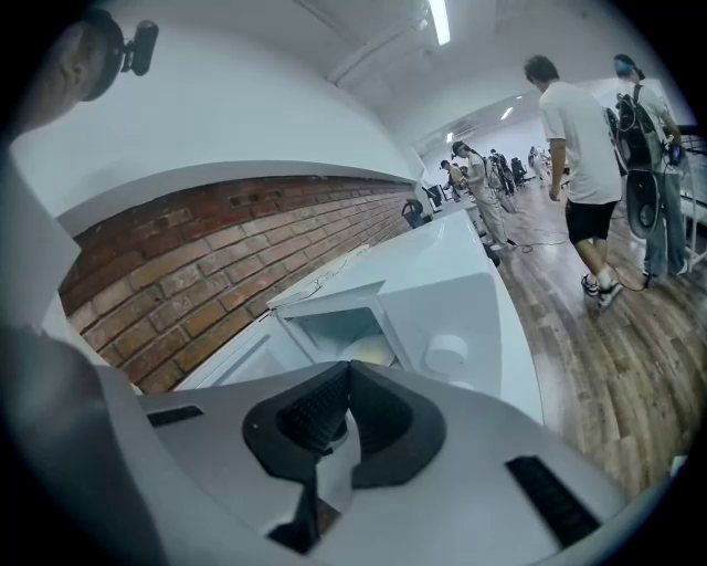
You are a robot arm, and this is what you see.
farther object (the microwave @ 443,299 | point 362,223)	Point 362,223.
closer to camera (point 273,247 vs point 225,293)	Point 225,293.
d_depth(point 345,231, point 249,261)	42.8cm.
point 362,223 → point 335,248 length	38.0cm.
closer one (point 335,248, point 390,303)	Point 390,303.
